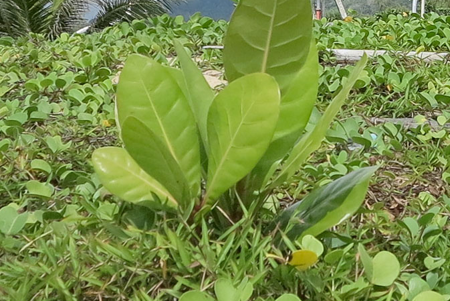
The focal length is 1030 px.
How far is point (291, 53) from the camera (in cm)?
177.1
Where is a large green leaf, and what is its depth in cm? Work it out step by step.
Location: (293, 111)
Edges: (259, 186), (315, 41)
Apparent size = √((315 − 259)² + (186 − 41)²) = 155 px
Actual size ≈ 26.7 cm
Distance = focal length × actual size / apparent size = 1030 × 26.7 / 155 = 177.4 cm
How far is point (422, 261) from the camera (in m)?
1.97
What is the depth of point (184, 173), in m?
1.74
